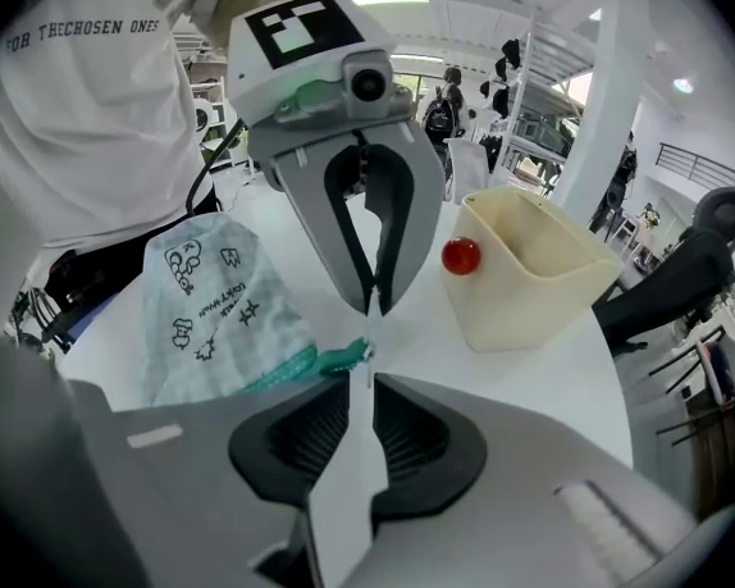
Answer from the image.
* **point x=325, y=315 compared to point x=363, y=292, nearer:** point x=363, y=292
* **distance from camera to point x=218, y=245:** 12.5cm
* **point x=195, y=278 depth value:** 11.7cm
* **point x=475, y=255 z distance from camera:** 13.1cm
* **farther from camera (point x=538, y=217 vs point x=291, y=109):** point x=538, y=217
